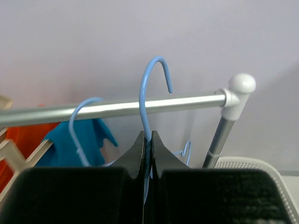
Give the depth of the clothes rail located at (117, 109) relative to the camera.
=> 20.6 cm or so.
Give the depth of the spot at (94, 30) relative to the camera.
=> 37.3 cm or so.
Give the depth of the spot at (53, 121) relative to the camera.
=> 19.8 cm or so.
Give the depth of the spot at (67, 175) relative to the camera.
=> 3.4 cm or so.
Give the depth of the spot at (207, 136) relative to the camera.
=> 58.5 cm or so.
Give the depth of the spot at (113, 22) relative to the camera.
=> 36.2 cm or so.
